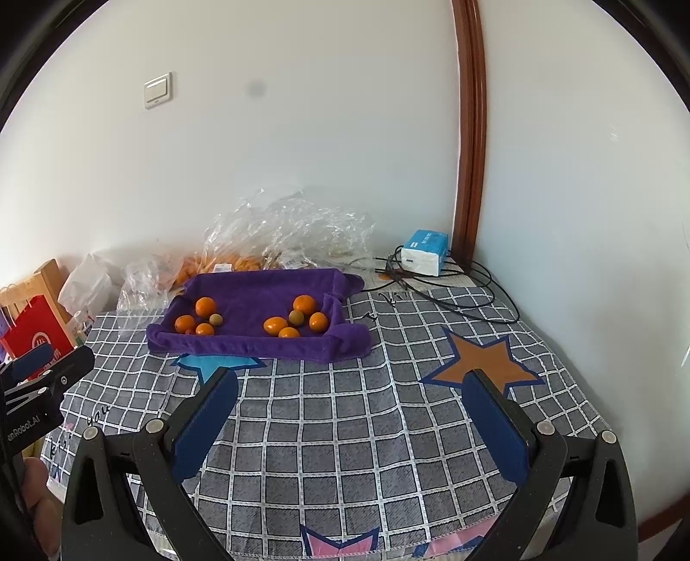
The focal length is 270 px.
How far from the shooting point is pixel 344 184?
622 mm

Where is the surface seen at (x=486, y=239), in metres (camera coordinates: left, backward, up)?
(-0.361, -0.630, 0.145)

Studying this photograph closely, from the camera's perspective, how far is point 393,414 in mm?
301

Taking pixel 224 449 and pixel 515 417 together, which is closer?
pixel 515 417

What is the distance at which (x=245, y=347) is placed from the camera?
0.383 metres

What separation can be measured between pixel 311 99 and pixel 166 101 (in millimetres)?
384

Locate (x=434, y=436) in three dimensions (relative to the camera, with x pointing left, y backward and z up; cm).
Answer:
(-10.0, -27.2, -16.8)

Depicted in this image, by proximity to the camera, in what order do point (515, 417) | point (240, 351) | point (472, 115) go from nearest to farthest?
point (515, 417) < point (240, 351) < point (472, 115)

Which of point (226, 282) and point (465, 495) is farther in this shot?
point (226, 282)

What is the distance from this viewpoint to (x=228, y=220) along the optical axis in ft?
1.892

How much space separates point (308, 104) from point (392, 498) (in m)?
0.733

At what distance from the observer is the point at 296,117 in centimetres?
51.8

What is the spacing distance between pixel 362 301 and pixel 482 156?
0.485 meters

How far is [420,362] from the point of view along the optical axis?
37.2 cm

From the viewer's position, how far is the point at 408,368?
365mm

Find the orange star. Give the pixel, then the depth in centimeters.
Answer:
(481, 360), 36.8 centimeters

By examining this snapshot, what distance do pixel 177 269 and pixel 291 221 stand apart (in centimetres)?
30.5

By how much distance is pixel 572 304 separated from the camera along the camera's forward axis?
1.157 ft
